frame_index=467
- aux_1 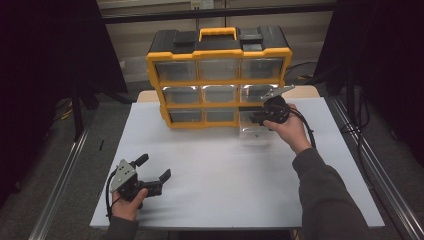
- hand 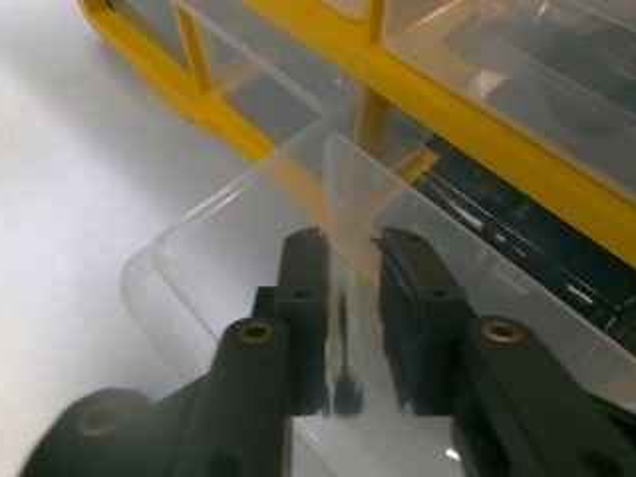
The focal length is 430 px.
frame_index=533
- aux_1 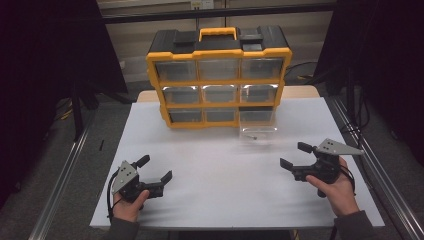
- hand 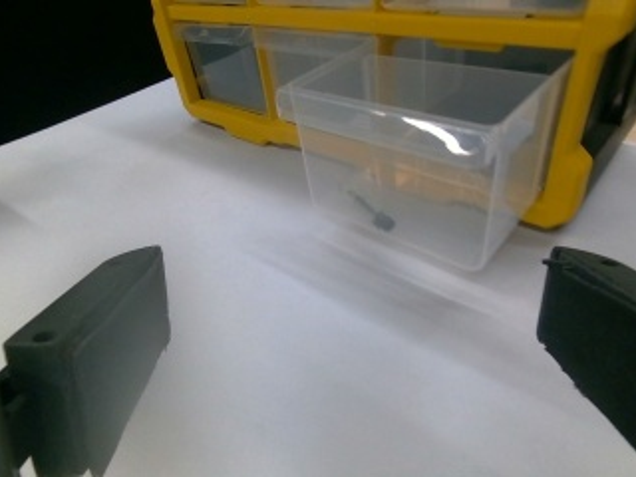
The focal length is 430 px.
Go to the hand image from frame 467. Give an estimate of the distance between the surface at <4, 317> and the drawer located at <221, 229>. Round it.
Approximately 4 in.

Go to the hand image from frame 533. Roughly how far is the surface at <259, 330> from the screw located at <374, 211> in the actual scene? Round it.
Approximately 4 in.

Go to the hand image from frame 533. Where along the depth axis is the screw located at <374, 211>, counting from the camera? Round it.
Approximately 9 in.

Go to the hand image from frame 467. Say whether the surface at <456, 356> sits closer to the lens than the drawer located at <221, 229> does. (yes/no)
Yes.

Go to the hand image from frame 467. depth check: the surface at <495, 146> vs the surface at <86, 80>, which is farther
The surface at <86, 80>.

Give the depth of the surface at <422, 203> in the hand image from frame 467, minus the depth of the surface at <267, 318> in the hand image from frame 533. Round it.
-5 in.

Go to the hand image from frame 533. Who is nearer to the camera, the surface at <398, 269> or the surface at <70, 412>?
The surface at <70, 412>.

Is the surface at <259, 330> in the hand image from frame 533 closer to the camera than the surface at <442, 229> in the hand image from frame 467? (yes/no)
No.

